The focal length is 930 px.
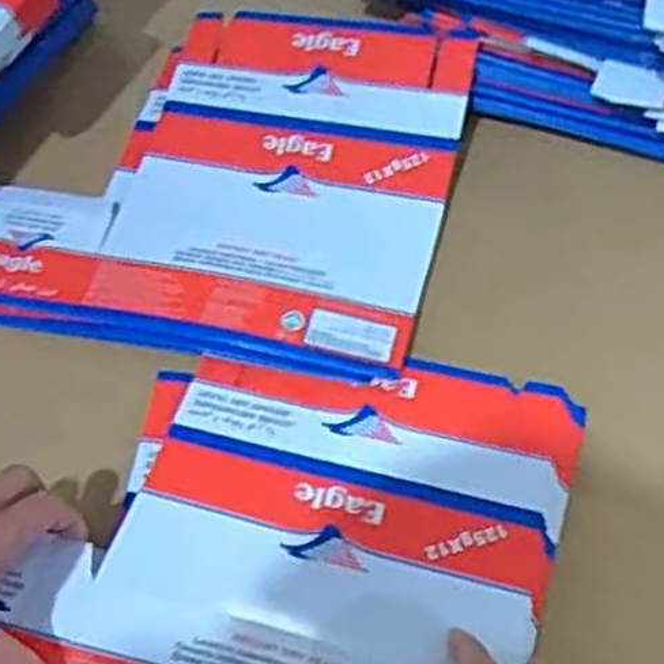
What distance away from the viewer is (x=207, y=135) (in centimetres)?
74.5

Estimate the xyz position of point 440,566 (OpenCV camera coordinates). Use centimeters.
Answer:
(6.3, 13.6, 53.3)

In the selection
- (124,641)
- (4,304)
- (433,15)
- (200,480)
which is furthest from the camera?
(433,15)

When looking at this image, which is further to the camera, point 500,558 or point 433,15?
point 433,15

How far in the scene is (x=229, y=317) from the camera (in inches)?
24.93

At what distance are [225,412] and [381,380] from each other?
10.5cm

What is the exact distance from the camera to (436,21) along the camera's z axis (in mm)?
747

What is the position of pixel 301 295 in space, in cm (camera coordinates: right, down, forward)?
(-2.1, -2.5, 64.3)

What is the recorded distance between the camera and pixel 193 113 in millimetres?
759

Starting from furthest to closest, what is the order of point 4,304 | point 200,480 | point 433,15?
point 433,15 → point 4,304 → point 200,480

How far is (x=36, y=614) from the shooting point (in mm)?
502

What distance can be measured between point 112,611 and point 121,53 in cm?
51.8

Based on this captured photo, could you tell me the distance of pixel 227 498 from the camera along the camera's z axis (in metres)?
0.562

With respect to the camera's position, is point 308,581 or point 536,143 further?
point 536,143

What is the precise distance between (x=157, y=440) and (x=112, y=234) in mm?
181

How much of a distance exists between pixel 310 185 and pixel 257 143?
0.058 m

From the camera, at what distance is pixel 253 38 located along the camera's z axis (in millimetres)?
761

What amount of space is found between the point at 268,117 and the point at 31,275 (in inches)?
8.74

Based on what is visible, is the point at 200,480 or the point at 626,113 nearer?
the point at 200,480

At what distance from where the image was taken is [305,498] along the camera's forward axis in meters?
0.559

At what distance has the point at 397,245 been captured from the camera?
0.657 meters

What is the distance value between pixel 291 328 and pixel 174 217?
0.469 feet

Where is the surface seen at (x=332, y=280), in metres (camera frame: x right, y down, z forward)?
(0.000, -0.036, 0.650)
